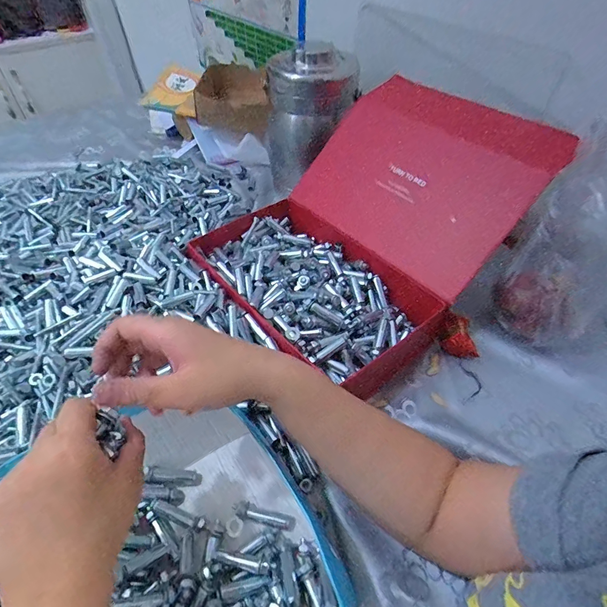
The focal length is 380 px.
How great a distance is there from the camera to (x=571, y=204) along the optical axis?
0.399m

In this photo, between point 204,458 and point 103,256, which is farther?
point 103,256

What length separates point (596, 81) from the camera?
391 mm

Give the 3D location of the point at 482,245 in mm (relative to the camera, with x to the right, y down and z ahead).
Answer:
(237, -77, 502)

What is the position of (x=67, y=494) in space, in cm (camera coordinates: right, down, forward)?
(-13.0, 10.5, 20.8)

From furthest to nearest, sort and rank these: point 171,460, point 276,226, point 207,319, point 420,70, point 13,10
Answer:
point 13,10, point 420,70, point 276,226, point 207,319, point 171,460

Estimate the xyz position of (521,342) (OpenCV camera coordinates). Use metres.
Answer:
(0.282, 0.050, 0.491)

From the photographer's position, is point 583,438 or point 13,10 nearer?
point 583,438

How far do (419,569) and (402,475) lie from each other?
11.7cm

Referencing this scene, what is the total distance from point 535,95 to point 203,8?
865 mm

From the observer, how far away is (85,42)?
55.47 inches

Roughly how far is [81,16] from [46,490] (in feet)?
5.745

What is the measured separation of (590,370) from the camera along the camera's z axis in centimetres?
46.6

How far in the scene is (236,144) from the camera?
792 millimetres

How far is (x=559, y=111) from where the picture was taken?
0.520m

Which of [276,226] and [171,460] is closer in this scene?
[171,460]

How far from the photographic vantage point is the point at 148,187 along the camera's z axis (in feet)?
2.218

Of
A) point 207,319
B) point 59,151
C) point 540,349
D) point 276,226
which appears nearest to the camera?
point 207,319

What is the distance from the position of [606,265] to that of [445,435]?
0.269 metres

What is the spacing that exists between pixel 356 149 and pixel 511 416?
1.357 ft

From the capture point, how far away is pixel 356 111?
57.5 centimetres

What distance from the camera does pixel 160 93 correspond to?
85.0 cm

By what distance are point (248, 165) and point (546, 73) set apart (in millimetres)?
522
